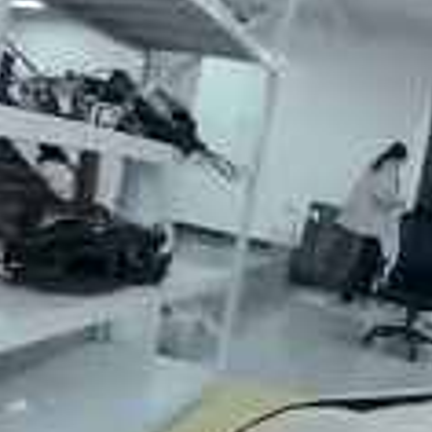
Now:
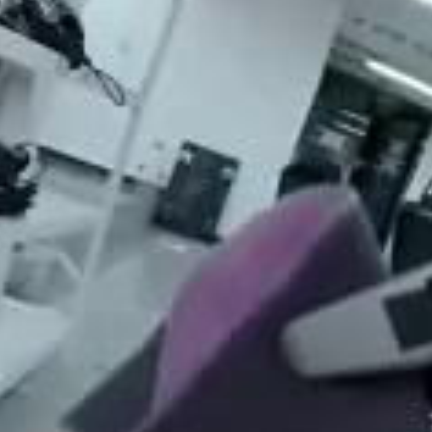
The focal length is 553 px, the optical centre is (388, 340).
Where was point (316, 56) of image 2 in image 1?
[424, 103]
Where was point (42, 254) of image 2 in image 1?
[187, 316]
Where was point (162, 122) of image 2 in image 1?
[283, 188]
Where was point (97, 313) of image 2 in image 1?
[243, 365]
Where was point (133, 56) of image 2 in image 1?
[248, 132]
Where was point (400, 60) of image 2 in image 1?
out of view
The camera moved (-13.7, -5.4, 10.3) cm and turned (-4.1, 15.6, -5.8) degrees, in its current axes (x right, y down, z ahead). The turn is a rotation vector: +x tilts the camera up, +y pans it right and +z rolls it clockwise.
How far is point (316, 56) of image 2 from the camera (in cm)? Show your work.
Same point in image 1: (424, 103)
Lens distortion: too large to triangulate
Estimated depth ≈ 491.2 cm
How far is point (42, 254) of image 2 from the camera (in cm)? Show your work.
Same point in image 1: (187, 316)
Lens distortion: too large to triangulate
Estimated depth ≈ 218.0 cm
